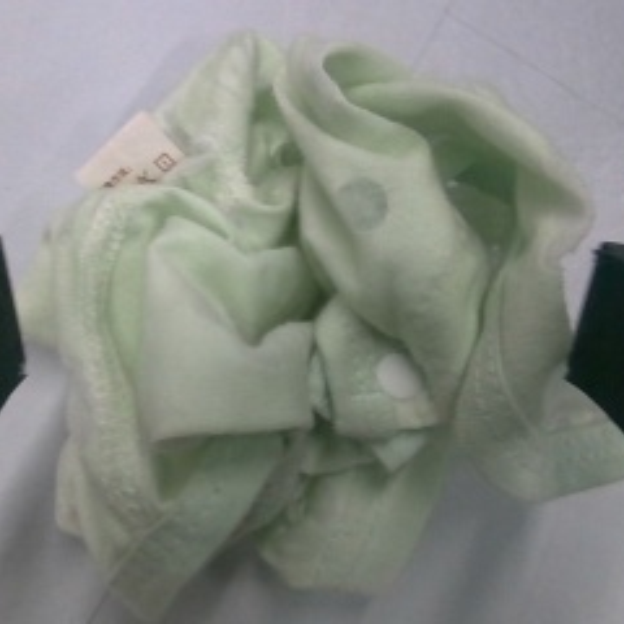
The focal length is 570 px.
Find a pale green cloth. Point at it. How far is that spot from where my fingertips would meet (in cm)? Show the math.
Where the fingertips would meet: at (282, 287), depth ≈ 10.8 cm
Pale green cloth: at (292, 305), depth ≈ 11.4 cm
Forward = object depth - fingertip depth = 11.4 - 10.8 = 0.6 cm
Right of the fingertips ≈ 0.2 cm
Down from the fingertips ≈ 0.3 cm
Total distance = sqrt(forward^2 + right^2 + down^2) = sqrt(0.6^2 + 0.2^2 + 0.3^2) = 0.7 cm
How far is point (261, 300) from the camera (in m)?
0.108
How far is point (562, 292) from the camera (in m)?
0.083
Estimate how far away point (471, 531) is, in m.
0.143
